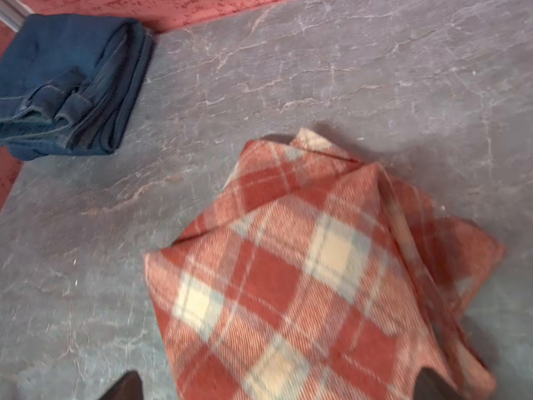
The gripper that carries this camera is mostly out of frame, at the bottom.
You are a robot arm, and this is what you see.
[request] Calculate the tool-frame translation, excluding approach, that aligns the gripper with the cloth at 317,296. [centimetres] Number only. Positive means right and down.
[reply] +3.3, +7.0
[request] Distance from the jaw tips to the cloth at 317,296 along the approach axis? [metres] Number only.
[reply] 0.114
